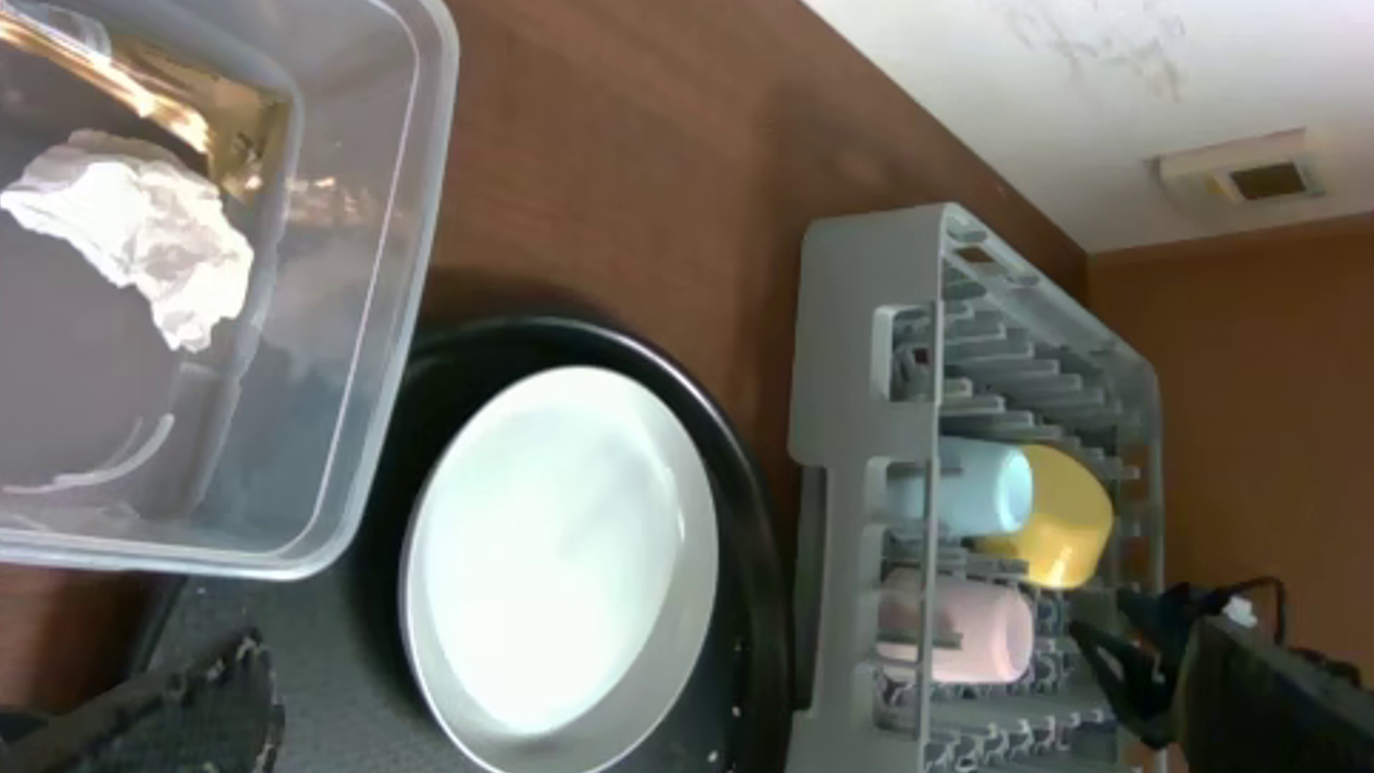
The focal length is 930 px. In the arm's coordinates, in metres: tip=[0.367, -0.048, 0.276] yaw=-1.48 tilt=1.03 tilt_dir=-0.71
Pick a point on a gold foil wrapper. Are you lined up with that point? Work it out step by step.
Gold foil wrapper: pixel (215, 112)
Spot straight below the gripper: (96, 572)
Offset right in the picture: about 0.034 m
Offset up in the picture: about 0.145 m
Picture right, in the arm's axes = (cos(yaw), sin(yaw)) = (cos(-1.48), sin(-1.48)) = (0.091, -0.996)
Picture up, in the arm's axes = (-sin(yaw), cos(yaw)) = (0.996, 0.091)
Move = offset right * picture right + offset up * picture up = 0.034 * (0.091, -0.996) + 0.145 * (0.996, 0.091) = (0.148, -0.021) m
New position = tip + move = (0.367, -0.048) + (0.148, -0.021) = (0.515, -0.069) m
Distance to move = sqrt(0.148^2 + (-0.021)^2) = 0.149 m
Lined up (within 0.02 m)? 0.149 >= 0.02, so no
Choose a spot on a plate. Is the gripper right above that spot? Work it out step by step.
Plate: pixel (565, 540)
Spot straight below the gripper: (96, 572)
Offset right in the picture: about 0.223 m
Offset up in the picture: about 0.003 m
Picture right, in the arm's axes = (cos(yaw), sin(yaw)) = (cos(-1.48), sin(-1.48)) = (0.091, -0.996)
Picture up, in the arm's axes = (-sin(yaw), cos(yaw)) = (0.996, 0.091)
Move = offset right * picture right + offset up * picture up = 0.223 * (0.091, -0.996) + 0.003 * (0.996, 0.091) = (0.023, -0.222) m
New position = tip + move = (0.367, -0.048) + (0.023, -0.222) = (0.390, -0.270) m
Distance to move = sqrt(0.023^2 + (-0.222)^2) = 0.223 m
Lined up (within 0.02 m)? 0.223 >= 0.02, so no
